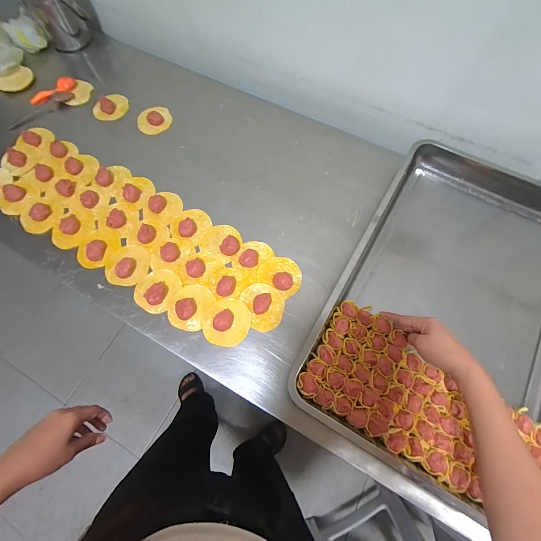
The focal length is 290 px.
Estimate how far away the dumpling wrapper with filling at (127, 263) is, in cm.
55.5
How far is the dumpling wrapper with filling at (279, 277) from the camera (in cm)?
54.2
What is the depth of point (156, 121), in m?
0.686
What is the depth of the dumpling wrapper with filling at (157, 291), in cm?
53.2
